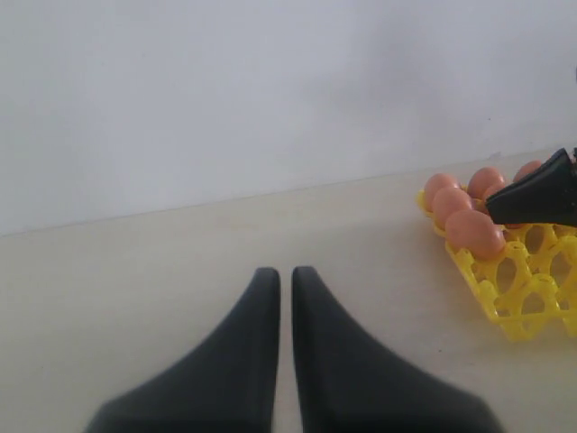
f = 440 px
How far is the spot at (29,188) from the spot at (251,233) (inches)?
12.2

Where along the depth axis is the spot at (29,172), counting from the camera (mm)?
595

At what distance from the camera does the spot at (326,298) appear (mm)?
95

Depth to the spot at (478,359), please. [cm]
34.6

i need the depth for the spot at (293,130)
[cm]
62.8

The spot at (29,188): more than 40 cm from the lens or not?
Yes

